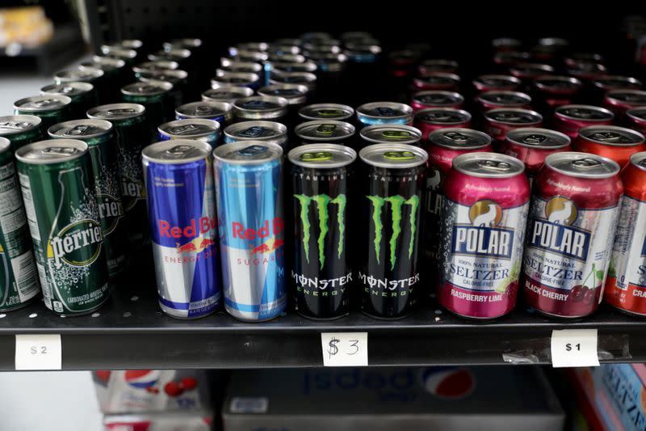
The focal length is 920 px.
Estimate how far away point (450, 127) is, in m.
0.769
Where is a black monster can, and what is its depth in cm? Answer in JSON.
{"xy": [392, 228], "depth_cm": 68.3}
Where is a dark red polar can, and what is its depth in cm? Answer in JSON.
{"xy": [571, 234], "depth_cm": 68.0}
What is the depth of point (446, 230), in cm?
69.3
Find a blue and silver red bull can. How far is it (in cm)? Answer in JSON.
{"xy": [182, 226], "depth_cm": 68.3}
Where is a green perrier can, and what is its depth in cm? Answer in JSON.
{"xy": [64, 225], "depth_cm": 68.6}
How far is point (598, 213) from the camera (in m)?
0.671
